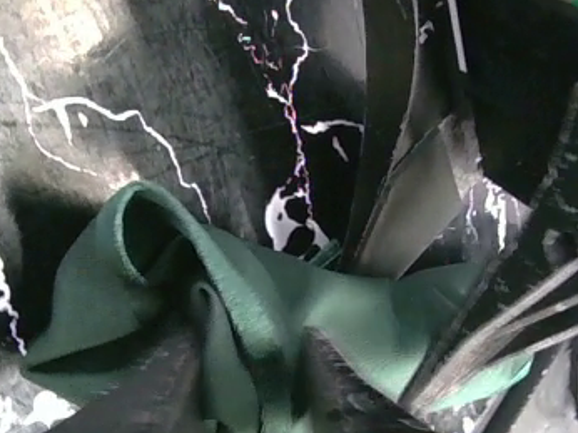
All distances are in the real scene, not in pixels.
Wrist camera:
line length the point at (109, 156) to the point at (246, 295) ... 4.9 cm
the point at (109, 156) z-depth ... 15.2 cm
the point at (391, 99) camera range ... 18.0 cm
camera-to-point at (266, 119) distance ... 19.1 cm
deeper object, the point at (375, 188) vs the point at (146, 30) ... the point at (375, 188)
